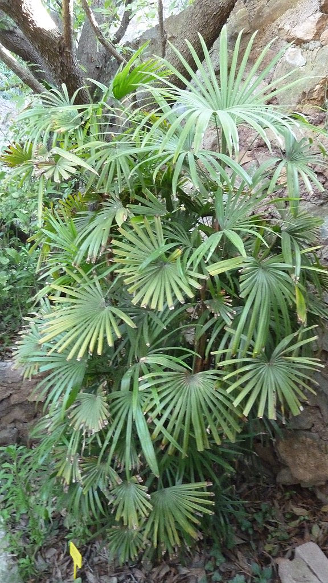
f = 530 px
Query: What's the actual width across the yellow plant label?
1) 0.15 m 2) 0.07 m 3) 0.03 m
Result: 3
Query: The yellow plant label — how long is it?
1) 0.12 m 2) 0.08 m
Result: 1
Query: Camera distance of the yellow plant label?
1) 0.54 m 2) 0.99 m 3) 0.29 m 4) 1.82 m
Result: 4
